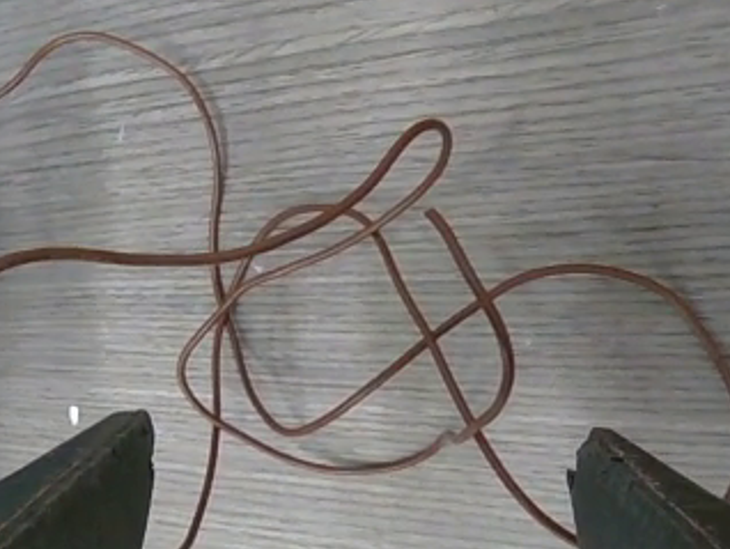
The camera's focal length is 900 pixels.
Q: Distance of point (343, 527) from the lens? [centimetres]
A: Roughly 22.0cm.
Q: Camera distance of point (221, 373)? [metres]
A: Roughly 0.231m from the viewpoint.
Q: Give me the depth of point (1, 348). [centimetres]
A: Depth: 27.1cm.
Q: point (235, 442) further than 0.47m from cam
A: No.
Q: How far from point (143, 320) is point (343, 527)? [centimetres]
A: Approximately 7.7cm.
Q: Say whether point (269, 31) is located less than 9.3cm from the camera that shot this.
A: No.
